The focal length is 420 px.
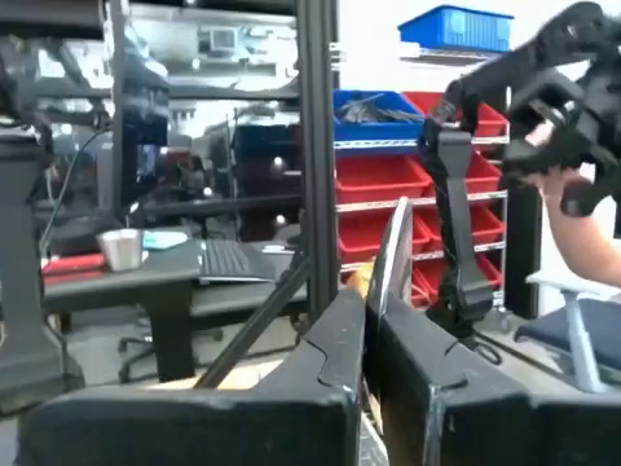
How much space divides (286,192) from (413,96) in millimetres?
1478

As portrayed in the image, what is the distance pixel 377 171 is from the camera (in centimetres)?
227.5

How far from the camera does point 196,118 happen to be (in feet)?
11.245

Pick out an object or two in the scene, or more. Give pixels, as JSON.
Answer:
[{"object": "utensil", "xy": [387, 264]}]

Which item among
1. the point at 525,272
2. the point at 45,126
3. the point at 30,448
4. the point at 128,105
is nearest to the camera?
the point at 30,448

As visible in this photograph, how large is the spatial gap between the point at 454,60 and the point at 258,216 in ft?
6.391

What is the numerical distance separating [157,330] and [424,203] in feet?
5.957

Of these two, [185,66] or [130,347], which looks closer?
[130,347]

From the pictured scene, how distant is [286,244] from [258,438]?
4.615 feet

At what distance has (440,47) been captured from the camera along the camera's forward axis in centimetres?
226.2

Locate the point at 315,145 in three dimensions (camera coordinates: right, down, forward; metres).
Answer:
(0.006, -0.109, 0.526)

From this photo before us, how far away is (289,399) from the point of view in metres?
0.036

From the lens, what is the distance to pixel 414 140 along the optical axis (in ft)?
7.485

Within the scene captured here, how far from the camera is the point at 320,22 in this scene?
0.503 meters

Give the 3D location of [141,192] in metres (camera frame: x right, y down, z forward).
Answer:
(-0.380, -0.092, 0.946)

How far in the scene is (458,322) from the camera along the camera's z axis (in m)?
0.666

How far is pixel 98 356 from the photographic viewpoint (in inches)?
103.56

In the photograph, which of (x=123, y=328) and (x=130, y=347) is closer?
(x=130, y=347)
